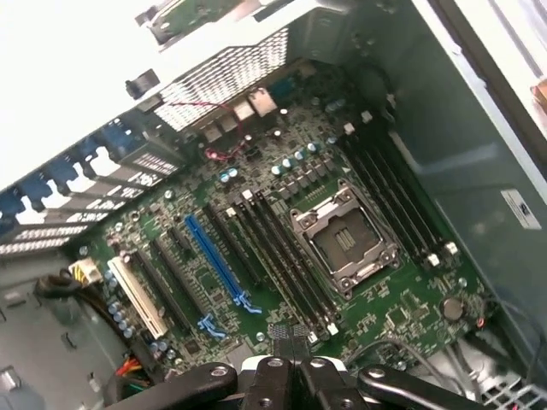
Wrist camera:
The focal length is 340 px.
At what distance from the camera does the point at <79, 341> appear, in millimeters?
Approximately 282 mm
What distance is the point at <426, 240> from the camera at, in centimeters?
Approximately 32.7 cm
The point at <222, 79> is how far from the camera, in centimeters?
Approximately 25.2 cm
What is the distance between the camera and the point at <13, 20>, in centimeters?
Approximately 34.7 cm
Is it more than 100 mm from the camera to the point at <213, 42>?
Yes
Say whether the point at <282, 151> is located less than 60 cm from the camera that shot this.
Yes
